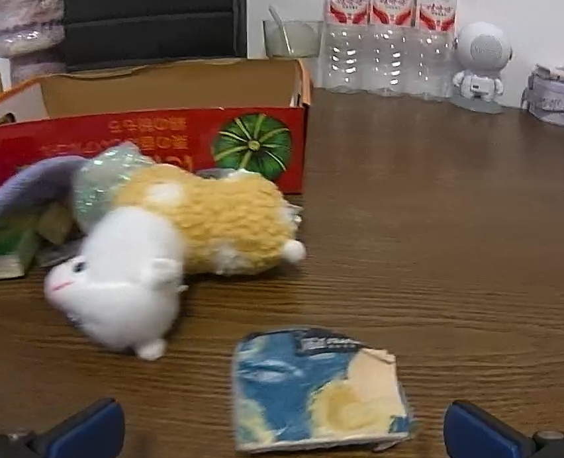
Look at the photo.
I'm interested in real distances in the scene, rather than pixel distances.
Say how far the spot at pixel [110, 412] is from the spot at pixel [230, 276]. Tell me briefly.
0.170 metres

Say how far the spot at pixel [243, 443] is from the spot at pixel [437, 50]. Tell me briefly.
0.652 metres

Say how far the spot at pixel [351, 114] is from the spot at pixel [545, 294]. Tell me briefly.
0.385 metres

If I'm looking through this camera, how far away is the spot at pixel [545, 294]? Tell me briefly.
Looks like 0.270 metres.

